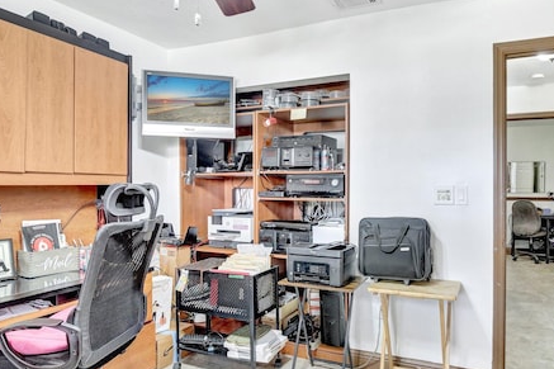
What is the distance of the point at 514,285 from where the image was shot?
5.16 m

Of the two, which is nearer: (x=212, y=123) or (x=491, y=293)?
(x=491, y=293)

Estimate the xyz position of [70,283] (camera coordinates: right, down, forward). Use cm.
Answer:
(-114, 56, 233)

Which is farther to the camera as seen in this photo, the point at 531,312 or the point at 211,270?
the point at 531,312

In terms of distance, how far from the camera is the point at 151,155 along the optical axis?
12.0ft

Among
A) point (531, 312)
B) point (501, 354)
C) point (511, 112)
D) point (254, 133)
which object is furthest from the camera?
point (511, 112)

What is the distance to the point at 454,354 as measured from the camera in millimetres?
2548

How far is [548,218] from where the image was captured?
688 centimetres

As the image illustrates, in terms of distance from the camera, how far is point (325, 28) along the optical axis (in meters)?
3.11

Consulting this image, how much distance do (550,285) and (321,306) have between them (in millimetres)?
3940

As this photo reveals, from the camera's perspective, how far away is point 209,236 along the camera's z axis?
353 cm

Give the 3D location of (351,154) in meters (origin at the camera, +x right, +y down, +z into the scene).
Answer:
(0.56, -0.22, 2.95)

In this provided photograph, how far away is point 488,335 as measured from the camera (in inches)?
97.0

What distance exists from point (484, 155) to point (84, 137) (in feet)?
8.50

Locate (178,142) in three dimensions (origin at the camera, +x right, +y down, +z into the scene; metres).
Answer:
(-0.89, -0.37, 3.79)

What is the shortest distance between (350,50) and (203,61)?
139 centimetres

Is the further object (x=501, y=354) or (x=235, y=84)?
(x=235, y=84)

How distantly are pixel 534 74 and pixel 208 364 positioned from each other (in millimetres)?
4375

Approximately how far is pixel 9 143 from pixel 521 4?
311 cm

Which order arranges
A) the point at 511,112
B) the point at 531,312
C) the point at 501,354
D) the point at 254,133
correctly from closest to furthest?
1. the point at 501,354
2. the point at 254,133
3. the point at 531,312
4. the point at 511,112

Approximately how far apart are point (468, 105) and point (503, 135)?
0.29m

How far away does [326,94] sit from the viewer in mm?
3131

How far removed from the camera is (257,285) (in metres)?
2.76
